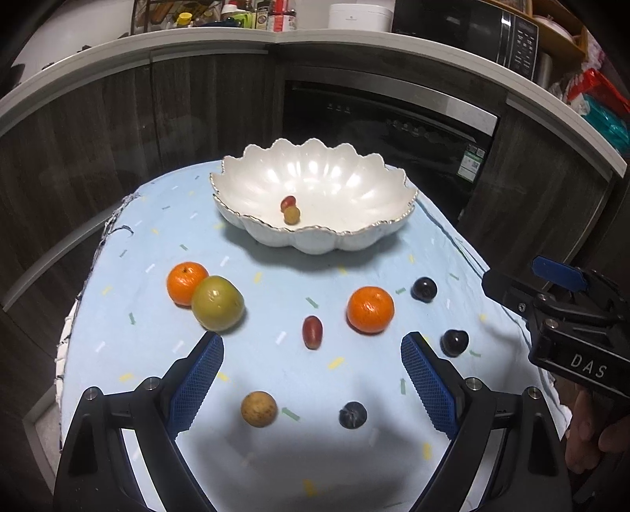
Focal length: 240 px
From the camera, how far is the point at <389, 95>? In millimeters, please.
Roughly 434 millimeters from the viewpoint.

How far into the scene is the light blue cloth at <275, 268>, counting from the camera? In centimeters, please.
Roughly 27.2 centimeters from the viewpoint.

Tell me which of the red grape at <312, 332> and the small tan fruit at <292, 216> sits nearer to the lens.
The red grape is nearer the lens.

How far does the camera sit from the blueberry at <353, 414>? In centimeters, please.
The camera is 15.6 centimeters from the blueberry at <353, 414>.

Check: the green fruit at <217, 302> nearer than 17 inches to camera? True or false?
true

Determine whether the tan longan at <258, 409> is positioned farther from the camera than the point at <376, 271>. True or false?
false

